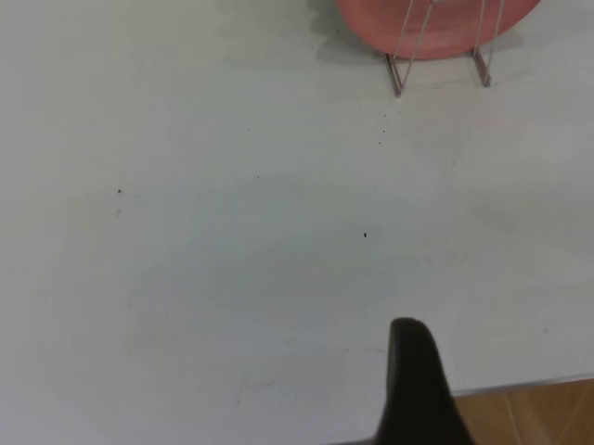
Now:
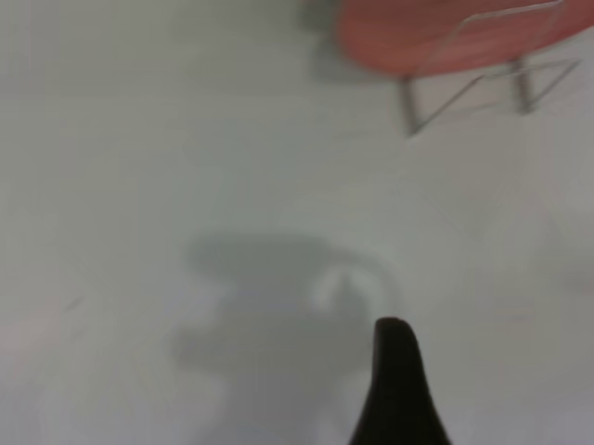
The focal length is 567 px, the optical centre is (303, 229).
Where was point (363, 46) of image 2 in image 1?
[354, 21]
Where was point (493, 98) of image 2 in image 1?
[456, 77]
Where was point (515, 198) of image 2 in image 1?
[476, 142]
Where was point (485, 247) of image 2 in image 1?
[452, 173]
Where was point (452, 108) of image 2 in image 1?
[424, 82]
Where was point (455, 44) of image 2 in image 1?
[423, 30]
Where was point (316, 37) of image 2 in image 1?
[322, 36]
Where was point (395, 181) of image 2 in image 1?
[379, 125]
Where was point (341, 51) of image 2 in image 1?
[340, 45]
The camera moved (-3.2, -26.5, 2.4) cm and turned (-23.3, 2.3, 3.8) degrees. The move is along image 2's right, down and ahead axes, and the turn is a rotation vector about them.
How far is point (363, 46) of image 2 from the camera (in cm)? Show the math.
Match in image 1: (354, 21)
Lens distortion: small
Without the rotation = (354, 21) rotated by (23.3, -2.3, -3.8) degrees = (315, -310)
Parallax in y = -310 − 46 = -356 px
Pixels from centre = -310 − 229 = -539 px
Depth = (focal length × move down − pixels from centre × move ahead) ÷ parallax = (567 × (-26.5) − (-539) × 2.4) ÷ (-356) = (-15025.5 − (-1293.6)) ÷ (-356) = -13731.9 ÷ (-356) = 38.6 cm
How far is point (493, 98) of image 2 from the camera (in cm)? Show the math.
Match in image 1: (456, 77)
Lens distortion: small
Without the rotation = (456, 77) rotated by (23.3, -2.3, -3.8) degrees = (443, -228)
Parallax in y = -228 − 98 = -326 px
Pixels from centre = -228 − 229 = -457 px
Depth = (focal length × move down − pixels from centre × move ahead) ÷ parallax = (567 × (-26.5) − (-457) × 2.4) ÷ (-326) = (-15025.5 − (-1096.8)) ÷ (-326) = -13928.7 ÷ (-326) = 42.7 cm
